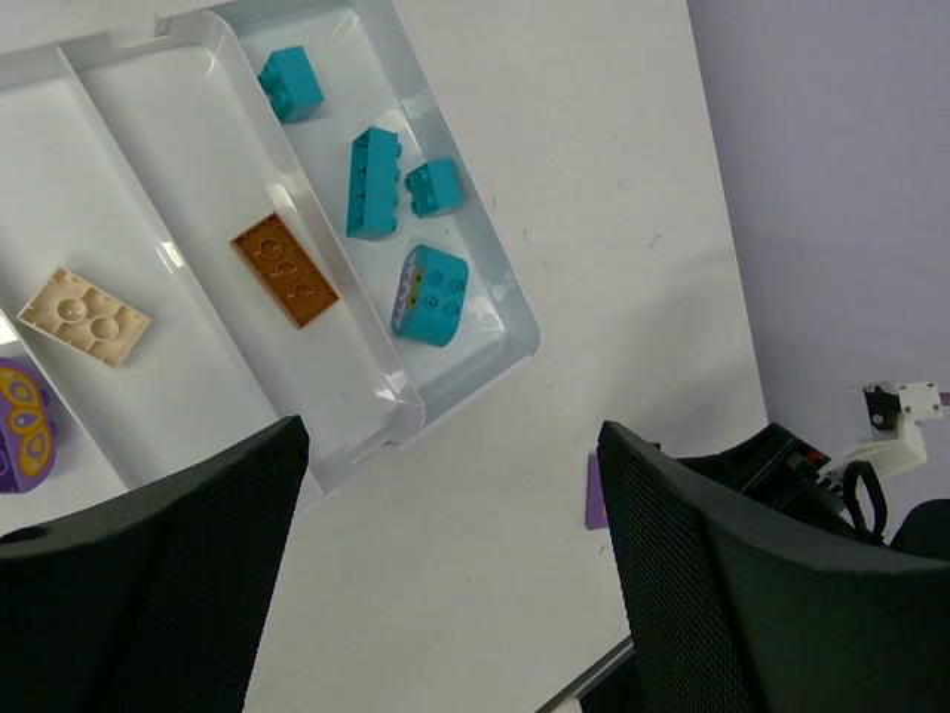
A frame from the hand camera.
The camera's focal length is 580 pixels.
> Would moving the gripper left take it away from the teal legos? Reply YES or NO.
NO
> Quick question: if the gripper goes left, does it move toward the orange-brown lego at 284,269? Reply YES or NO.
YES
